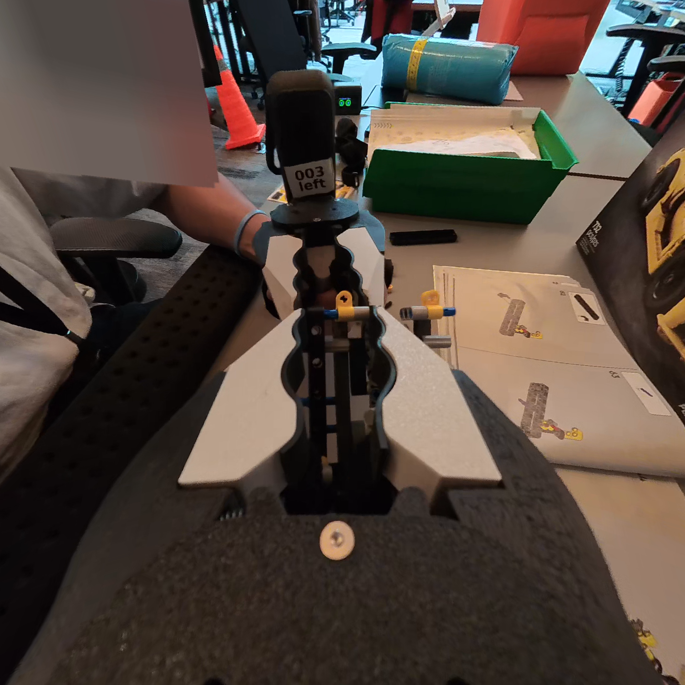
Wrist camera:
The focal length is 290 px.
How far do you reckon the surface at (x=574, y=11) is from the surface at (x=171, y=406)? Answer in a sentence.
The estimated distance from the surface at (x=171, y=406) to the surface at (x=574, y=11) is 149.0 cm.
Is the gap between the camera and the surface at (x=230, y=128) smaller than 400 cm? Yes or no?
yes
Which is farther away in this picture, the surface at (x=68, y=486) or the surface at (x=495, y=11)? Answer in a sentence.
Of the surface at (x=68, y=486) and the surface at (x=495, y=11), the camera is farther from the surface at (x=495, y=11).
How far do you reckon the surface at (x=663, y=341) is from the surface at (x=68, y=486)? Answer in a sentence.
A straight line from the surface at (x=663, y=341) to the surface at (x=68, y=486) would be 56.5 cm long.
